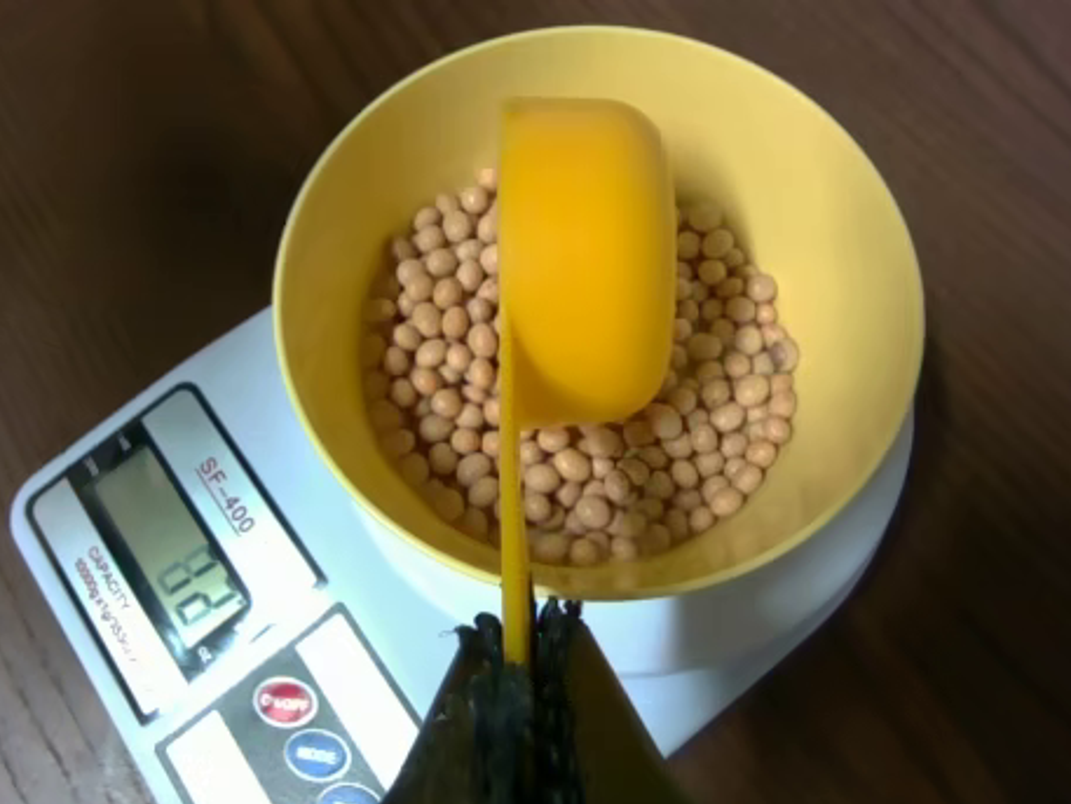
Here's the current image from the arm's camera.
<question>Dragging the display to the right in the image: away from the centre or toward the centre?
A) away from the centre B) toward the centre</question>
<answer>B</answer>
<question>If you swept your gaze across the photo from one side edge to the other, which edge, left or right, should you start from to reach the display as early as possible?
A) right B) left</question>
<answer>B</answer>
